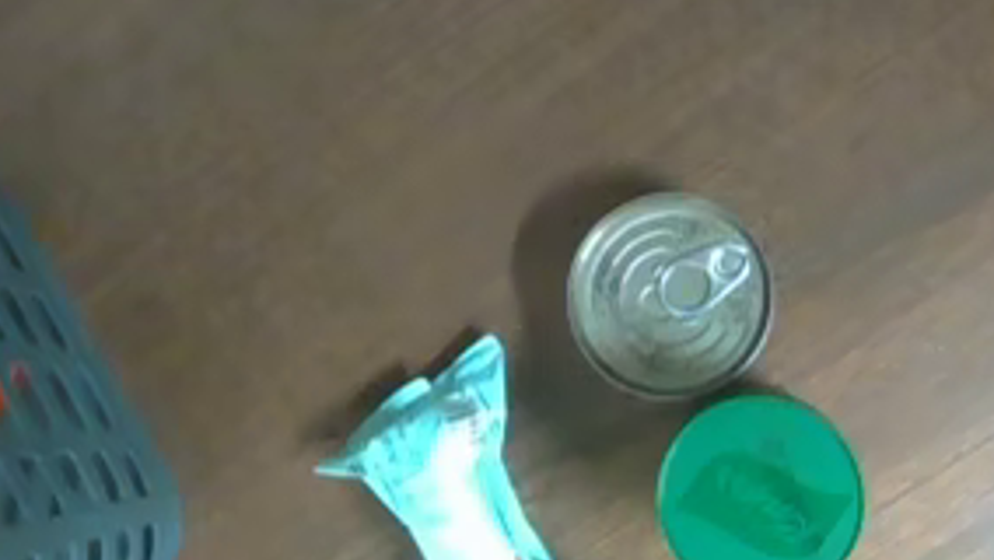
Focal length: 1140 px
Would a gripper entering from the right border of the photo reach the tin can at [666, 295] sooner than one entering from the left border?

yes

A sideways reach starts at the teal wrapped packet at [474, 530] and ends at the green-lidded jar at [761, 495]. Which image direction is that, left or right?

right

After a quarter turn counterclockwise, is the tin can at [666, 295] above or below the teal wrapped packet at [474, 530]?

above

Should the camera swing right or left to bring the green-lidded jar at [761, 495] toward the centre of the view?

right

